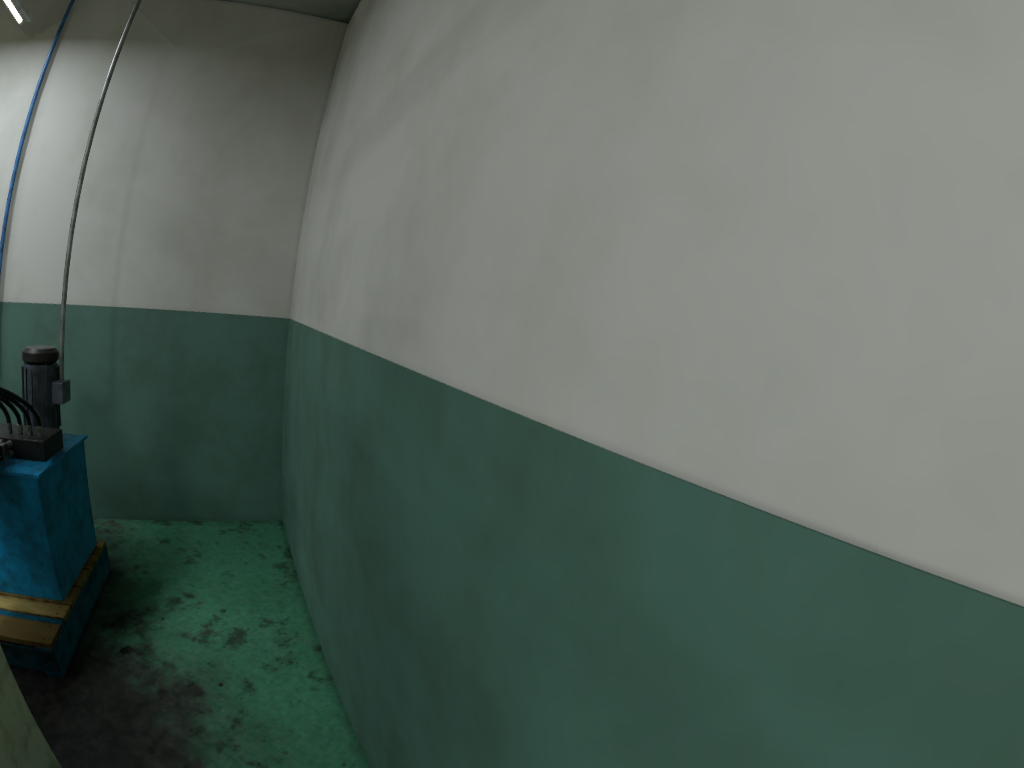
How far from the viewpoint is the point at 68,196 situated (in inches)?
59.01

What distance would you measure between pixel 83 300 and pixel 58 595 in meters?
1.401

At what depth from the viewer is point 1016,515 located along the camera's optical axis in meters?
0.120

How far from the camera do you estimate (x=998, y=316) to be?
13.3 cm

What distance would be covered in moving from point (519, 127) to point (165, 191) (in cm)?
223.6

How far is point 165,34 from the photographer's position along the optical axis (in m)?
1.550

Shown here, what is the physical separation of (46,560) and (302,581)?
1049 millimetres

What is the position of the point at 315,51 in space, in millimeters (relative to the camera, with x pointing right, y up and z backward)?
(-1055, 1786, -2009)

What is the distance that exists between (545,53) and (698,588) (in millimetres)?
522

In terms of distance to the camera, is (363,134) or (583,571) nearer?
(583,571)

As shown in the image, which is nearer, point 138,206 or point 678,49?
point 678,49

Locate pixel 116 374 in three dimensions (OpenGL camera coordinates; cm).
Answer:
(-193.4, 4.6, -180.1)

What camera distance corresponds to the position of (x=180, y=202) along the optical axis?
1841 mm

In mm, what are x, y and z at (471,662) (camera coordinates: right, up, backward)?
(-48, -333, -509)

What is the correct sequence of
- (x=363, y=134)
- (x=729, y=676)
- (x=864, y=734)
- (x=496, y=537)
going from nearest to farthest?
(x=864, y=734) → (x=729, y=676) → (x=496, y=537) → (x=363, y=134)

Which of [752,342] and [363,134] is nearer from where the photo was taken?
[752,342]

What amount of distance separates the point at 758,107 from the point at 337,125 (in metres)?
1.821

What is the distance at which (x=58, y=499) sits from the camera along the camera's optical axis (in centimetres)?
108.6

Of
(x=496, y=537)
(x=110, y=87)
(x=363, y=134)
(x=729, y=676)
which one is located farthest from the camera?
(x=110, y=87)

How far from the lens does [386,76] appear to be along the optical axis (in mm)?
1032

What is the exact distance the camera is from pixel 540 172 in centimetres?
43.9

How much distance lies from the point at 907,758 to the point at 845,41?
39.1 cm

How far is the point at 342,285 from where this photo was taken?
116.6 centimetres
